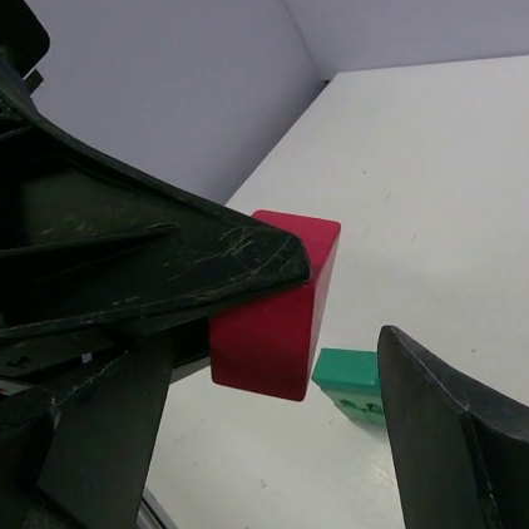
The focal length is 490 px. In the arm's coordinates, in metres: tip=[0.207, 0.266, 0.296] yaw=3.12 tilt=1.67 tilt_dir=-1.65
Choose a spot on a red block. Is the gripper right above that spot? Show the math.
Red block: at (262, 341)
Going straight down, the gripper lands at: (272, 337)
Offset right in the picture ≈ 0.003 m
Offset up in the picture ≈ -0.009 m
Picture right, in the arm's axes = (cos(yaw), sin(yaw)) = (cos(3.12), sin(3.12)) = (-1.000, 0.022)
Picture up, in the arm's axes = (-sin(yaw), cos(yaw)) = (-0.022, -1.000)
Move = offset right × picture right + offset up × picture up = 0.003 × (-1.000, 0.022) + (-0.009) × (-0.022, -1.000) = (-0.003, 0.009) m
Goal = tip + move = (0.207, 0.266) + (-0.003, 0.009) = (0.204, 0.275) m
Length of the move = √((-0.003)² + 0.009²) = 0.009 m
Lined up (within 0.02 m)? 0.009 < 0.02, so yes
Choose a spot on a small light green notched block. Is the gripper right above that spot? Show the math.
Small light green notched block: at (346, 372)
Going straight down, the gripper lands at: (272, 337)
Offset right in the picture ≈ -0.069 m, after correcting for the viewing angle (in raw pixels, the point is right of the landing spot)
Offset up in the picture ≈ 0.133 m, after correcting for the viewing angle (in raw pixels, the point is below the landing spot)
Picture right, in the arm's axes = (cos(yaw), sin(yaw)) = (cos(3.12), sin(3.12)) = (-1.000, 0.022)
Picture up, in the arm's axes = (-sin(yaw), cos(yaw)) = (-0.022, -1.000)
Move = offset right × picture right + offset up × picture up = -0.069 × (-1.000, 0.022) + 0.133 × (-0.022, -1.000) = (0.066, -0.135) m
Goal = tip + move = (0.207, 0.266) + (0.066, -0.135) = (0.273, 0.131) m
Length of the move = √(0.066² + (-0.135)²) = 0.150 m
Lined up (within 0.02 m)? 0.150 ≥ 0.02, so no
